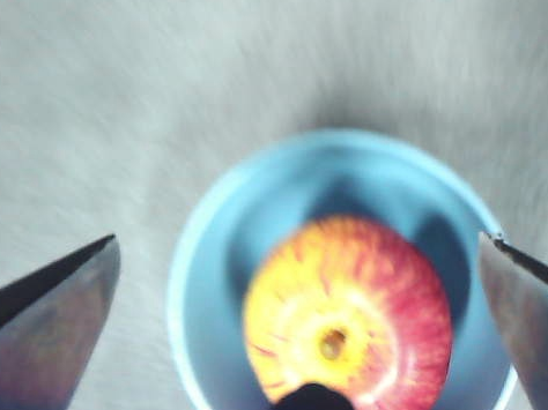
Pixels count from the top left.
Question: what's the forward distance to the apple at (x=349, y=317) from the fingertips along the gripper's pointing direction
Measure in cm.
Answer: 2.2 cm

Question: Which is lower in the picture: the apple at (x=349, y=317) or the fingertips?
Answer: the apple at (x=349, y=317)

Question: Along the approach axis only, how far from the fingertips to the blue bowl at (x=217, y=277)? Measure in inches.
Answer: 2.4 in

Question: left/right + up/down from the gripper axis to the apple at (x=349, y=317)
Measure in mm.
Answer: 14 mm to the right, 39 mm down

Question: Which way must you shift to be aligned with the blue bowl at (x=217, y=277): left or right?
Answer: left

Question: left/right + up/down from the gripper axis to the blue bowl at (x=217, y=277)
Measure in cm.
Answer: 3.5 cm to the left, 5.1 cm down

